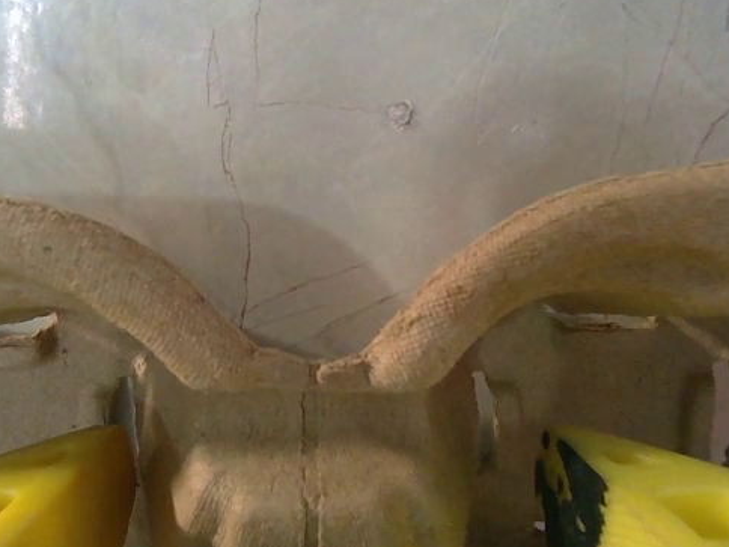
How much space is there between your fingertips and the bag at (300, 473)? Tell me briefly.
Distance from the fingertips to the bag: 0.025 m.
